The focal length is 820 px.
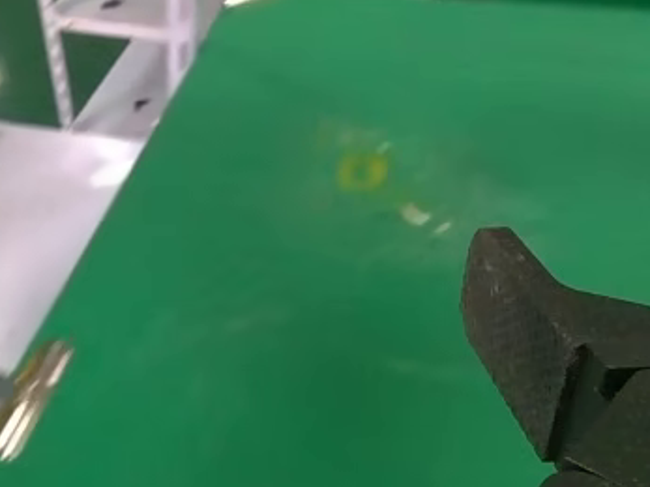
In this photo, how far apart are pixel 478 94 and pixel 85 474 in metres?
0.43

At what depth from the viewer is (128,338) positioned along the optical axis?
45.8 cm

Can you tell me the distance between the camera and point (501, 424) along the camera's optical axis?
44.8cm

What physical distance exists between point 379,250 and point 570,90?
24.9 cm

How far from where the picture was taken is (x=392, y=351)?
47.5cm

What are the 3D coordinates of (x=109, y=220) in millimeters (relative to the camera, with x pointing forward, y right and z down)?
(523, -142, -15)

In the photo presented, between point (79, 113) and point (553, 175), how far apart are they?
1410mm

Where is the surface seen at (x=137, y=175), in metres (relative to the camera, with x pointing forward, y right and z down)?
(0.559, -0.131, -0.048)

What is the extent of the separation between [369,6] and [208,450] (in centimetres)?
48.4

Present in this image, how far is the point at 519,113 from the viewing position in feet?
2.15

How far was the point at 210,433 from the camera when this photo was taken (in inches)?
16.58

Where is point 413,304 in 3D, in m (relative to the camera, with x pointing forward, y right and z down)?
(0.501, 0.048, 0.035)

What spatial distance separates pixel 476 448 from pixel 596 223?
20.3cm

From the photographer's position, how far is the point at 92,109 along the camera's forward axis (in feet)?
5.82

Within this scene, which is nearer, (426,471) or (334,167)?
(426,471)

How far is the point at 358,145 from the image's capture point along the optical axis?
1.993 ft

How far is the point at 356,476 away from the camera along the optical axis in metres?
0.42

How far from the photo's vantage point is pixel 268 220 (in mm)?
540

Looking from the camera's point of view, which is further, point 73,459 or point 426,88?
point 426,88

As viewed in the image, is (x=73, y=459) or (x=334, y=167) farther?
(x=334, y=167)

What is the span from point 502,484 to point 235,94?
353 millimetres
